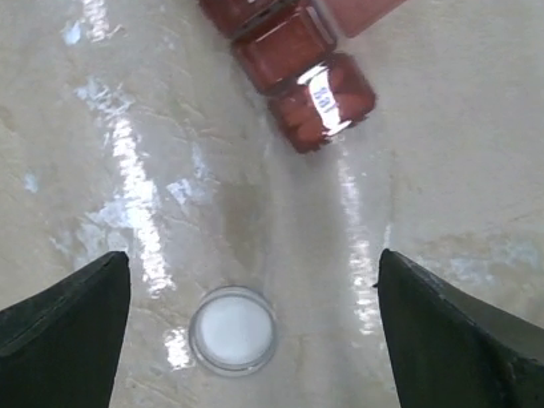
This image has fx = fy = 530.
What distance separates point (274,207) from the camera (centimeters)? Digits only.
23.9
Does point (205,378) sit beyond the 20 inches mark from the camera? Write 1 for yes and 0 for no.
0
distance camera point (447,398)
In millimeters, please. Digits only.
96
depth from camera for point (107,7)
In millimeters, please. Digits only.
227
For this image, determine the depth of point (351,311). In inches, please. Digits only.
9.7
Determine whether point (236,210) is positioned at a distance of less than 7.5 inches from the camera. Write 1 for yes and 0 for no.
0
